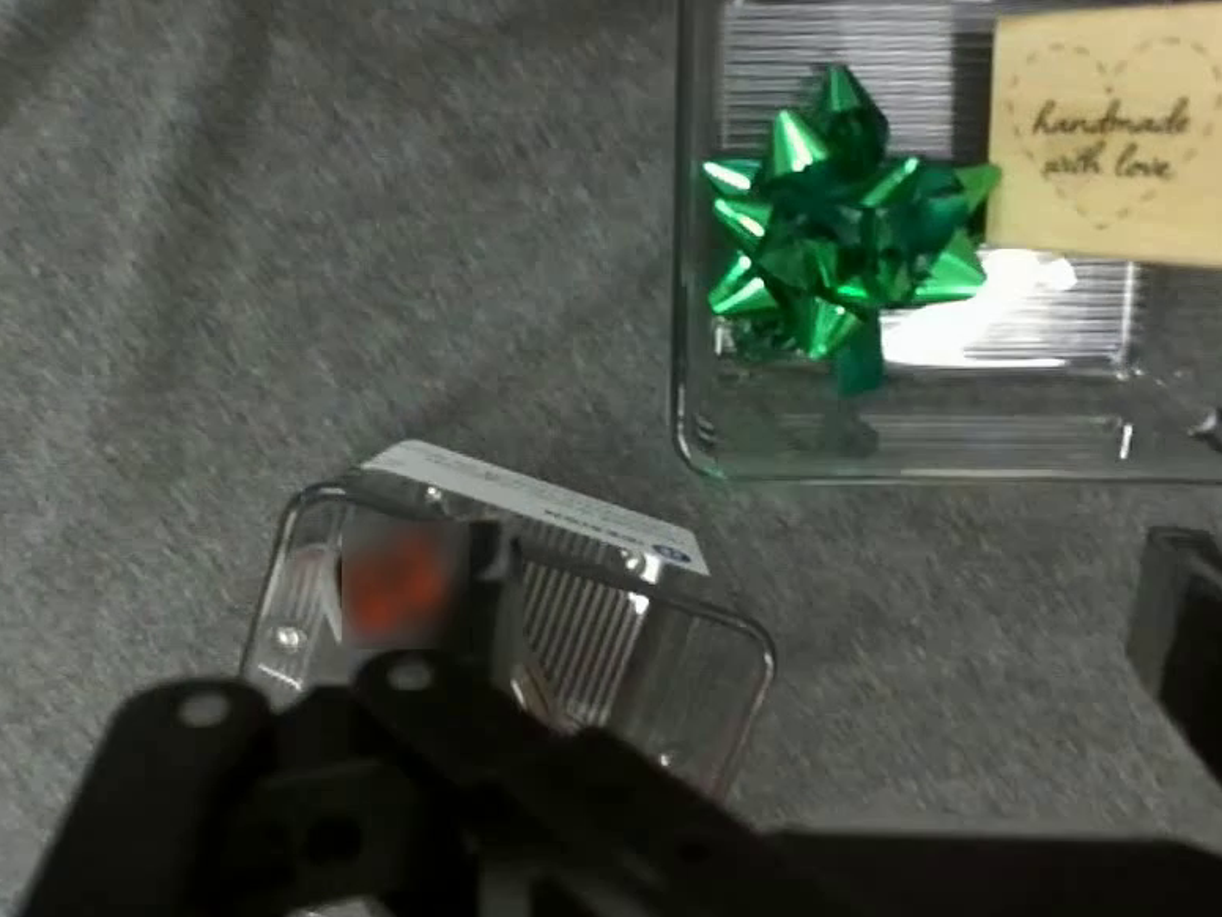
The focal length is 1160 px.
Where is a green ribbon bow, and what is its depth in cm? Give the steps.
Pixel: (844, 226)
Edges: (728, 158), (946, 302)
Size in pixels = √((946 - 728)² + (302 - 158)²) = 261 px
Actual size ≈ 6.1 cm
Depth = focal length · actual size / size in pixels = 1160 · 6.1 / 261 = 27.1 cm
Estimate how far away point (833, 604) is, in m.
0.311
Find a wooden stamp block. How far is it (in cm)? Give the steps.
Pixel: (1112, 131)
Edges: (1119, 258), (1139, 7)
Size in pixels = √((1139 - 1119)² + (258 - 7)²) = 252 px
Actual size ≈ 5.1 cm
Depth = focal length · actual size / size in pixels = 1160 · 5.1 / 252 = 23.5 cm
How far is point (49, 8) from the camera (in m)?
0.274
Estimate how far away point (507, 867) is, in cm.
9.3
